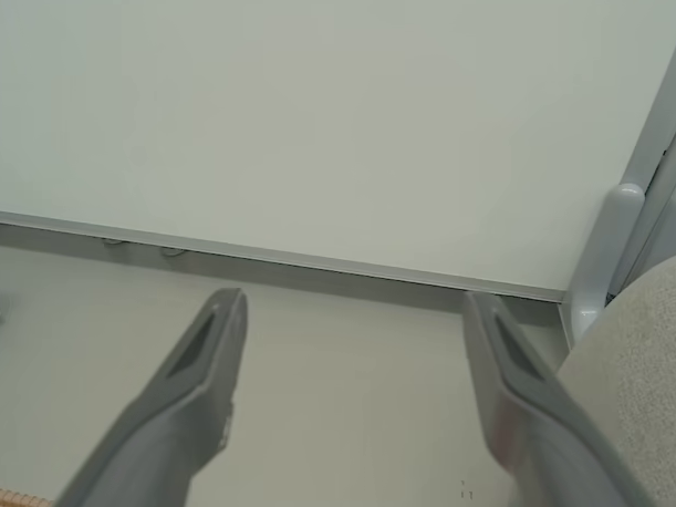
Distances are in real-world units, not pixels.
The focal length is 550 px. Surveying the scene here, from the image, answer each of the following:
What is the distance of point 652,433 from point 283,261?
497 mm

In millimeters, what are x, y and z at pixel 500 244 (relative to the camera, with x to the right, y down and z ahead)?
(194, -11, 651)

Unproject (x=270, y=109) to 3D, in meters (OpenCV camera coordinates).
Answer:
(-0.074, -0.157, 0.591)

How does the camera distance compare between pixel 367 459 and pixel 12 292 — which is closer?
pixel 367 459

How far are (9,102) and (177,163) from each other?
20.9cm

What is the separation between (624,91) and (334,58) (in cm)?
28.7

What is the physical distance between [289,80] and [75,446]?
0.441 meters

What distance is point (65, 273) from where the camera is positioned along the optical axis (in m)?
0.762

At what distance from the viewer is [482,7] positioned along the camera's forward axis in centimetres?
50.2

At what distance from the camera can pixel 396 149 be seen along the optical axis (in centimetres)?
59.9

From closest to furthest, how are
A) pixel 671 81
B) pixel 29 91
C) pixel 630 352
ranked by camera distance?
1. pixel 630 352
2. pixel 671 81
3. pixel 29 91

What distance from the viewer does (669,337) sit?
30.6cm

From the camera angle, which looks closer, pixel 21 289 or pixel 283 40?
pixel 283 40

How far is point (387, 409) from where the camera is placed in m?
0.614

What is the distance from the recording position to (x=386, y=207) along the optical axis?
2.111 ft

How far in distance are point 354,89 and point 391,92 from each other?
0.125 ft

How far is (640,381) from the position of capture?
309 millimetres

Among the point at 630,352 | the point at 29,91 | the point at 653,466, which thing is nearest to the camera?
the point at 653,466

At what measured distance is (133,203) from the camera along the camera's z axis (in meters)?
0.693

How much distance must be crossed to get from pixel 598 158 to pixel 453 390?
0.997 feet

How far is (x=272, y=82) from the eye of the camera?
57.2cm

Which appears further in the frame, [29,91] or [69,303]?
[69,303]

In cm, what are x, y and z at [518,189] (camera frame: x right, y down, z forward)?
(20.1, -7.0, 60.5)
